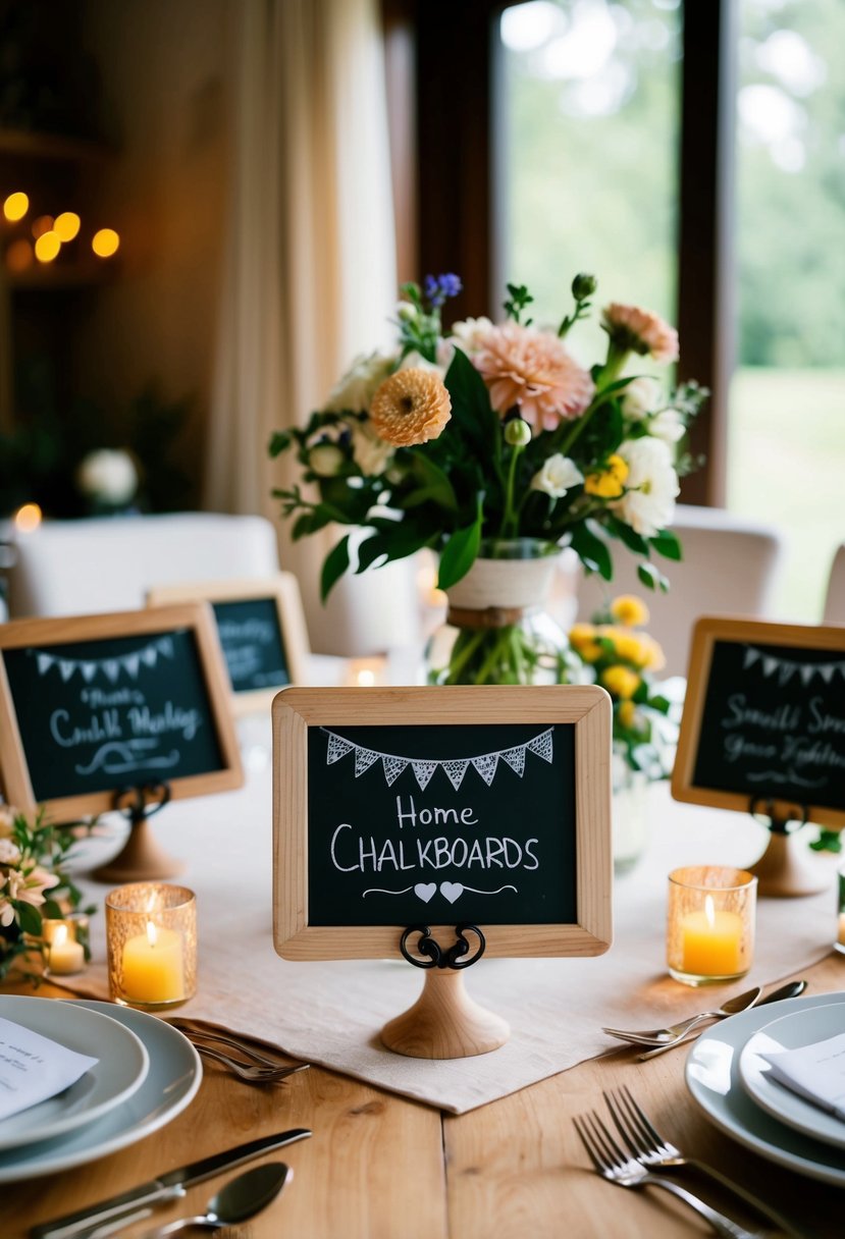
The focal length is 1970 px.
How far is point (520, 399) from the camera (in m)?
1.544
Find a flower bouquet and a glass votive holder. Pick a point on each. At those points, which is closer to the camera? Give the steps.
Flower bouquet: pixel (497, 465), depth: about 158.4 cm
Glass votive holder: pixel (151, 945), depth: about 142.4 cm
Comparison: 142.4 < 158.4
Closer: glass votive holder
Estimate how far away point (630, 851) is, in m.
1.682
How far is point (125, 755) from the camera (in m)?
1.694
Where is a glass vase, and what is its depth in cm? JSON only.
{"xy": [502, 621], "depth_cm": 161.6}
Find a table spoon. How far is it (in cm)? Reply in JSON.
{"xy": [687, 1024], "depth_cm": 138.3}
